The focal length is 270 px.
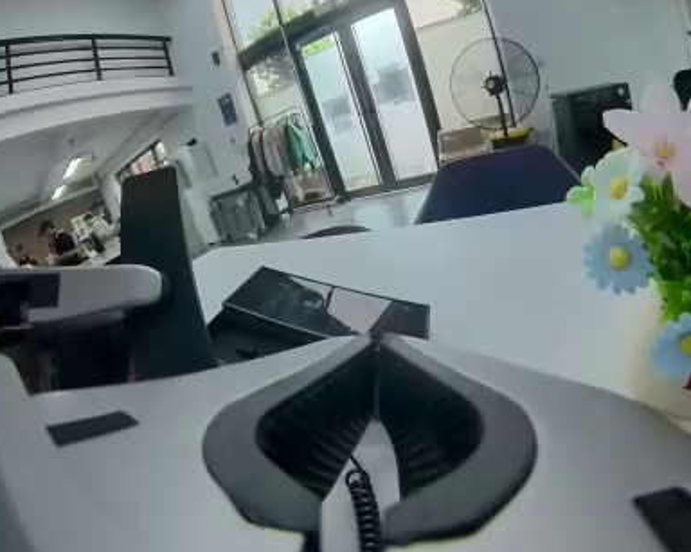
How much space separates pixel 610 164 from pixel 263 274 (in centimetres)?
29.3

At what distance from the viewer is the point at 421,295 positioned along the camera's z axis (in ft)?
1.065

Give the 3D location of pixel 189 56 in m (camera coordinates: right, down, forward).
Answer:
(-2.677, -3.315, 3.212)

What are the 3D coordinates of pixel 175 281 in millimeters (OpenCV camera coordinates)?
(-104, 7, 160)

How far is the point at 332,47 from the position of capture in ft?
8.835

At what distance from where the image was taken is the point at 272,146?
10.484 feet

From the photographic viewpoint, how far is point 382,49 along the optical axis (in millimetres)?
2492

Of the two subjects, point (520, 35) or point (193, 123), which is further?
point (193, 123)

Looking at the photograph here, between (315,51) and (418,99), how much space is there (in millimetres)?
1565

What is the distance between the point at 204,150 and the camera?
157.82 inches

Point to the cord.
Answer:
(360,527)

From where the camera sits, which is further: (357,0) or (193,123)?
(193,123)

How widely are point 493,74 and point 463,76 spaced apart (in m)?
0.287

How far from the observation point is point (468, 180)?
553 millimetres

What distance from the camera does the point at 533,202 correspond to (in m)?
0.483

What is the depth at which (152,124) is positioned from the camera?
410.0 cm

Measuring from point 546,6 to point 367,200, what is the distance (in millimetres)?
3122

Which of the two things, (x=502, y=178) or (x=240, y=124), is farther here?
(x=240, y=124)
